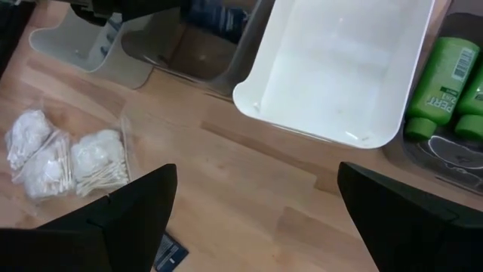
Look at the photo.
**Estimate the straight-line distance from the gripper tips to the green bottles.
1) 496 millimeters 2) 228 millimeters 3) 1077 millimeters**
2

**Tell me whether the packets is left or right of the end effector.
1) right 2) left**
2

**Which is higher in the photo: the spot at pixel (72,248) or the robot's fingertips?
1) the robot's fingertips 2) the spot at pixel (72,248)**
1

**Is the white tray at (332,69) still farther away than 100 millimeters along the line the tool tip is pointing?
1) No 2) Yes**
2

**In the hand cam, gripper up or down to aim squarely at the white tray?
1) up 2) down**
1

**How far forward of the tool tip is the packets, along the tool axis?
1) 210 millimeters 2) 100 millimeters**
1

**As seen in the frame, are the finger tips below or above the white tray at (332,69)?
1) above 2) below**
2

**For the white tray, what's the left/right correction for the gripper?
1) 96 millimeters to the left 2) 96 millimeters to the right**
2

